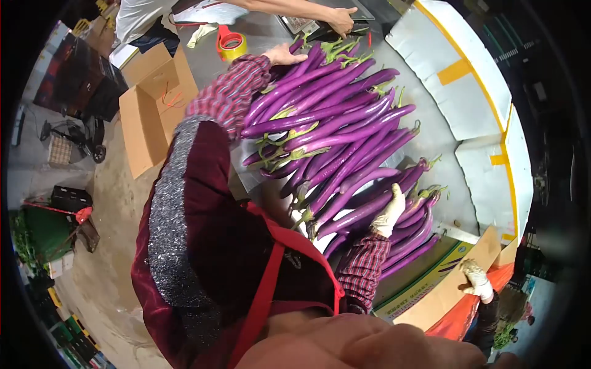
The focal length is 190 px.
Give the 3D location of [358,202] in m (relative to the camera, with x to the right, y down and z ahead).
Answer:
(0.190, 0.048, 0.576)

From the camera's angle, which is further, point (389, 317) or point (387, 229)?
point (389, 317)

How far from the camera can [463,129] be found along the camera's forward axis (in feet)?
2.047

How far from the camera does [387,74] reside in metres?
0.508

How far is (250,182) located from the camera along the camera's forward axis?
55.6 centimetres

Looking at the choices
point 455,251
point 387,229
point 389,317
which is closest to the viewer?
point 387,229

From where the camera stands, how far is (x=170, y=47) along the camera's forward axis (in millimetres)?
672

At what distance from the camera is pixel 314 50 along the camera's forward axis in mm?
488

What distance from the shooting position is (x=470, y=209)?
2.271 ft

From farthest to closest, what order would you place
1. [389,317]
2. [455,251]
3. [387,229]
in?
[455,251] → [389,317] → [387,229]

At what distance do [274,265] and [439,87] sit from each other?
91.5 cm

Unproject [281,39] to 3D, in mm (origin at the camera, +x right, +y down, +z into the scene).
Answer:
(-63, -584, 577)

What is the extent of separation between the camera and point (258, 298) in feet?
0.527

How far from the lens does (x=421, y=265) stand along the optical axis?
674mm

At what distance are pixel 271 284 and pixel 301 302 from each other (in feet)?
0.142

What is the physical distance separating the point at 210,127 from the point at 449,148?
0.923 m

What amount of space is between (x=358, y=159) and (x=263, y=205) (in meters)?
0.316

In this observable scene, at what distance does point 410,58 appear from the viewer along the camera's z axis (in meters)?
0.590

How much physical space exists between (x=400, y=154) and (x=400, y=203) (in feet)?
0.814

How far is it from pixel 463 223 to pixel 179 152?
115.7 centimetres

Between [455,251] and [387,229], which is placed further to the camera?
[455,251]

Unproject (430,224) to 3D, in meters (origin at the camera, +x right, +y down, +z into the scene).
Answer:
(0.523, 0.147, 0.603)
